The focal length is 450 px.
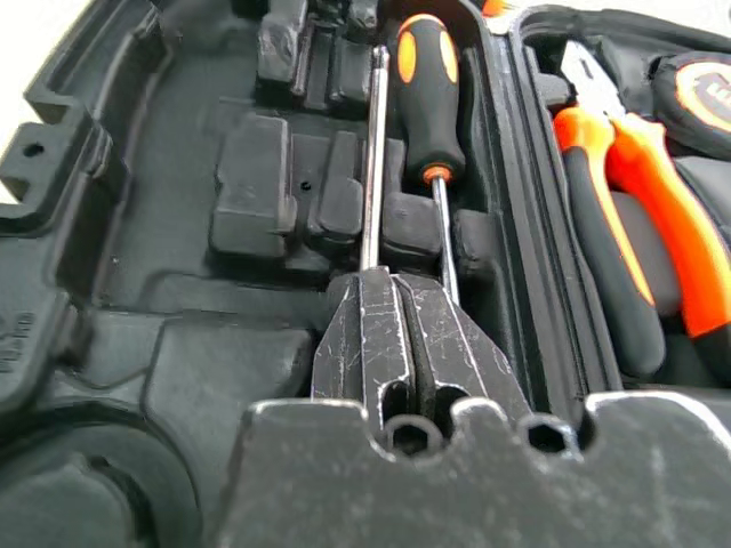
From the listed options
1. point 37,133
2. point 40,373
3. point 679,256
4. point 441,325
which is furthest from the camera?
point 679,256

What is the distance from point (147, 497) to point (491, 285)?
0.099 meters

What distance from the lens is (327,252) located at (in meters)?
0.129

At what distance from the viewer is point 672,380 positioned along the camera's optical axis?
12.8cm

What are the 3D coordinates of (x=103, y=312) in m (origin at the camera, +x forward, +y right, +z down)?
(0.112, -0.065, 0.011)

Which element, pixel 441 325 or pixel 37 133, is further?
pixel 37 133

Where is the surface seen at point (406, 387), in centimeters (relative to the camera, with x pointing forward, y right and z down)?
(6.6, 0.6, 1.7)

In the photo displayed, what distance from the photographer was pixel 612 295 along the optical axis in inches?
4.94

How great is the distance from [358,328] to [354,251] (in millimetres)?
55

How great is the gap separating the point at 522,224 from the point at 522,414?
83 millimetres

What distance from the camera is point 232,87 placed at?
173 mm

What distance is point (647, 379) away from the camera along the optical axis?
12.1cm

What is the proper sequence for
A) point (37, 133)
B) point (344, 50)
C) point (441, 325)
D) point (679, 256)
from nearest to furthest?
point (441, 325), point (37, 133), point (679, 256), point (344, 50)

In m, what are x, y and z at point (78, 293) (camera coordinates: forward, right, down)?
(0.112, -0.072, 0.006)

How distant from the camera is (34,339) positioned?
9.8cm

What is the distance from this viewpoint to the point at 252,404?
9.8 cm

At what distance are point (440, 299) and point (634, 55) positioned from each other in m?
0.192

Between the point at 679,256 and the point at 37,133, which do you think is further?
the point at 679,256

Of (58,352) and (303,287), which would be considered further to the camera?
(303,287)

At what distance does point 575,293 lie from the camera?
0.405ft

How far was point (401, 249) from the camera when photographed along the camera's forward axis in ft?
0.422

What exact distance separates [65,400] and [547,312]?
0.117m

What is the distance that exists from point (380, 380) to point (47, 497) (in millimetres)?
76
